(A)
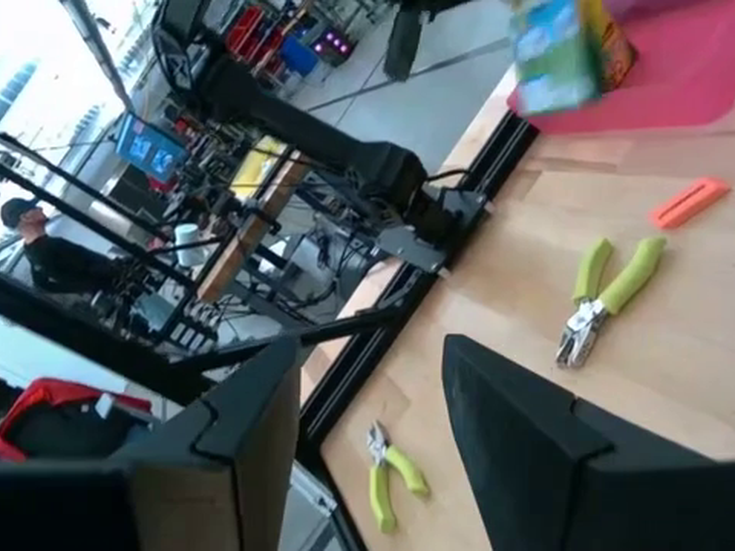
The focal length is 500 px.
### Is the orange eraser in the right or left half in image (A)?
right

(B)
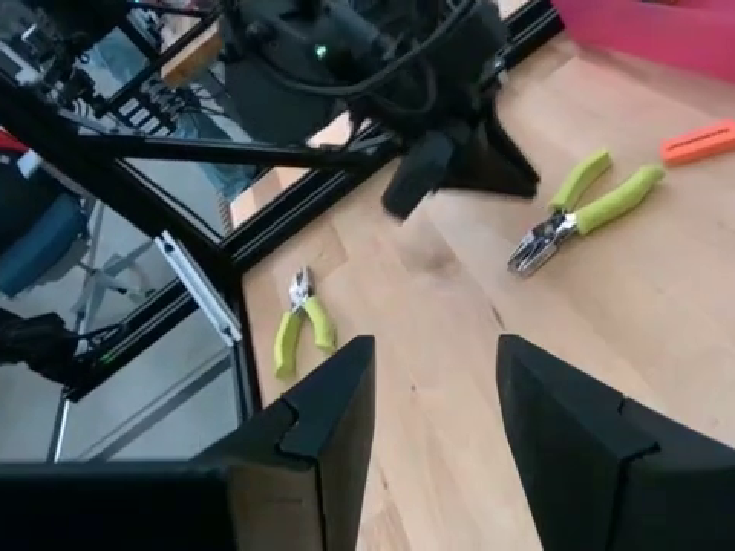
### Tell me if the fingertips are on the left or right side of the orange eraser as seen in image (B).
left

